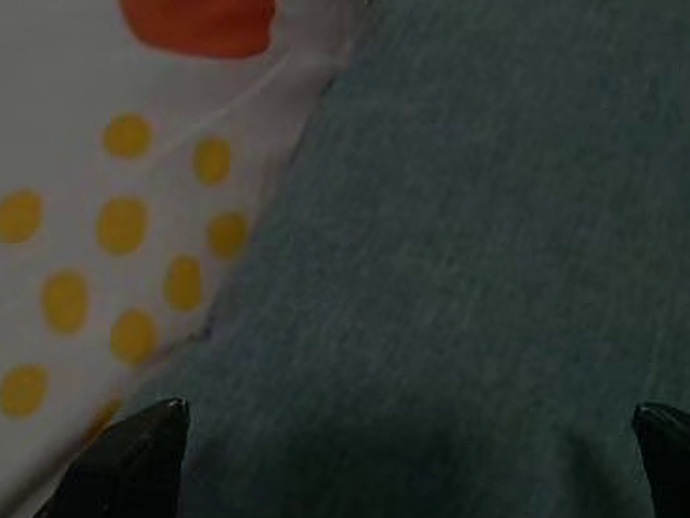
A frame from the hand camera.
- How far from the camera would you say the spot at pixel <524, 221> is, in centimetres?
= 17.5
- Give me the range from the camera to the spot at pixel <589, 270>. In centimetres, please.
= 16.8
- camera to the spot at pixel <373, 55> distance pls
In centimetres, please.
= 22.1
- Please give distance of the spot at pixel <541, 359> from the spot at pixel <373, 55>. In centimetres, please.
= 10.8
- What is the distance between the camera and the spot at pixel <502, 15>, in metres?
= 0.217
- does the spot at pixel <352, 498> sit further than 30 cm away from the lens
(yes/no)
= no
